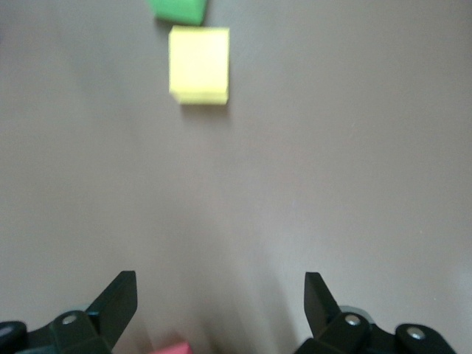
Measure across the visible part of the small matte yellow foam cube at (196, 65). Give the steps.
Real size ≈ 6.2 cm
Opposite edges: (170, 65), (228, 65)
Apparent size = 228 − 170 = 58 px
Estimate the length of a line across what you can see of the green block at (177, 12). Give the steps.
Real size ≈ 6.3 cm
Opposite edges: (153, 12), (204, 12)
Apparent size = 204 − 153 = 51 px
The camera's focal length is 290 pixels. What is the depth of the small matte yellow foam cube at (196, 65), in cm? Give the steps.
Depth = focal length × real size ÷ apparent size = 290 × 6.2 ÷ 58 = 31.0 cm
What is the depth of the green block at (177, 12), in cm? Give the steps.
Depth = focal length × real size ÷ apparent size = 290 × 6.3 ÷ 51 = 35.8 cm
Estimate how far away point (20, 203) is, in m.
0.364
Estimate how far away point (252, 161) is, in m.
0.372
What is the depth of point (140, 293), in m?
0.381
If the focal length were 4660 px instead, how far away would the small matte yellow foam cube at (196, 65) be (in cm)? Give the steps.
Depth = focal length × real size ÷ apparent size = 4660 × 6.2 ÷ 58 = 498.1 cm
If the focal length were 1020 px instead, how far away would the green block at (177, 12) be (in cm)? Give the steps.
Depth = focal length × real size ÷ apparent size = 1020 × 6.3 ÷ 51 = 126.0 cm
